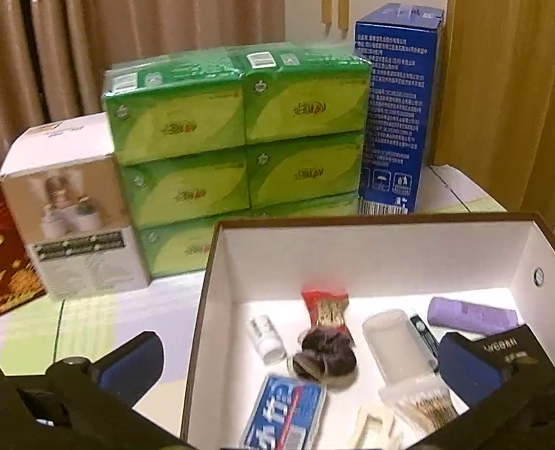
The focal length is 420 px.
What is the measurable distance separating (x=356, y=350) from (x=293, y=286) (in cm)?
9.6

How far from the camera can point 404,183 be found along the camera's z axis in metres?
0.501

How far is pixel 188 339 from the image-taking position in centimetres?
42.8

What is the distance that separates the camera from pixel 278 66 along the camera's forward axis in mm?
381

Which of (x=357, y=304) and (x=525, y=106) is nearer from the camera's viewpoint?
(x=357, y=304)

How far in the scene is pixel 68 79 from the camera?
1.111 metres

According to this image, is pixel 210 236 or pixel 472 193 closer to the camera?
pixel 210 236

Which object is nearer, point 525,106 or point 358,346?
point 358,346

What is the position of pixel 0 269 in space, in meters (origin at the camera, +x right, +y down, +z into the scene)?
(-0.320, 0.049, 0.411)

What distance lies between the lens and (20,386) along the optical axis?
0.079 meters

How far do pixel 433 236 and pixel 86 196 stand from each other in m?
0.354

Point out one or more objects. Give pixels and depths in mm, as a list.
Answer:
- dark hair scrunchie (327,352): 375 mm
- blue toothpaste box (285,411): 323 mm
- white product box (75,225): 414 mm
- white bottle (266,336): 398 mm
- red snack packet (325,308): 418 mm

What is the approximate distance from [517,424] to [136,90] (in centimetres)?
37.2

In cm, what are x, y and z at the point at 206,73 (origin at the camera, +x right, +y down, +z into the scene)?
(-6.6, -14.0, 37.1)

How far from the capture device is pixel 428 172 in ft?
2.253

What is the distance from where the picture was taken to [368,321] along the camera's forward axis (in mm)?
435

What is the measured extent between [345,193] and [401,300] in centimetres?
14.1

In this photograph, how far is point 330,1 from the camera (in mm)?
875
